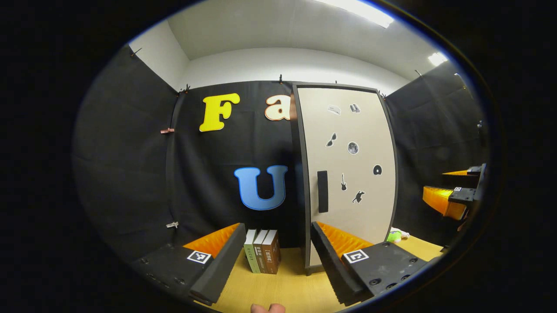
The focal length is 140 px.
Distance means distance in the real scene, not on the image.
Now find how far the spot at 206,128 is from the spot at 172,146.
0.278 meters

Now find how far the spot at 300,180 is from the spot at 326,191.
0.121 meters

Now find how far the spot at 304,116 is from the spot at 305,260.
0.623 meters

